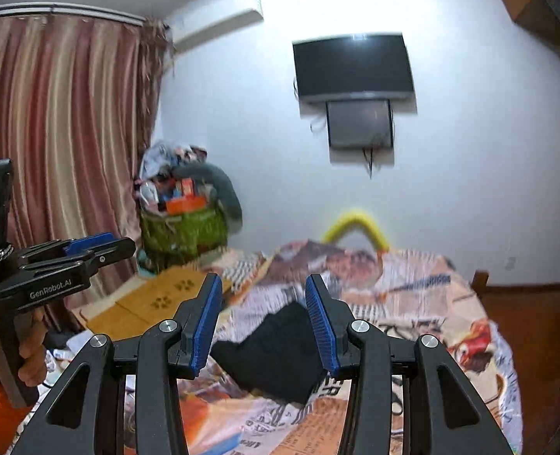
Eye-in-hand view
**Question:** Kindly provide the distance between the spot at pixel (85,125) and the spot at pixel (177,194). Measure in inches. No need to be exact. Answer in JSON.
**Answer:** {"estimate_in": 36}

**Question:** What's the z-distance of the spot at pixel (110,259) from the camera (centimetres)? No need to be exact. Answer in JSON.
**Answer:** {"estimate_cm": 16}

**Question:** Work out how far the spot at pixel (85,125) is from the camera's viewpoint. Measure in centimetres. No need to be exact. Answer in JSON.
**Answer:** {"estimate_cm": 118}

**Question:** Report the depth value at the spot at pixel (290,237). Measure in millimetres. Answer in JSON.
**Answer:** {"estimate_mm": 1765}

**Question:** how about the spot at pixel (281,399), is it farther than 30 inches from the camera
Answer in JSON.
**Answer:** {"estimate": false}

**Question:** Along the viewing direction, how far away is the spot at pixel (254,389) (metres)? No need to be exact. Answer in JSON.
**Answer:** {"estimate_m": 0.43}

